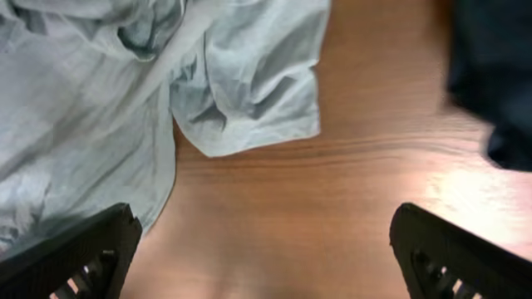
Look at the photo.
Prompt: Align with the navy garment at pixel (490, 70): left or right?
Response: Right

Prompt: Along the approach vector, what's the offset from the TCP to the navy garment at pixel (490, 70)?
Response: 3.8 inches

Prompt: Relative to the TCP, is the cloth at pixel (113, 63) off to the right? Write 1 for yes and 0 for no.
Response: 0

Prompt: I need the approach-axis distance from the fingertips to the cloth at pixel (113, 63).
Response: 7.7 inches

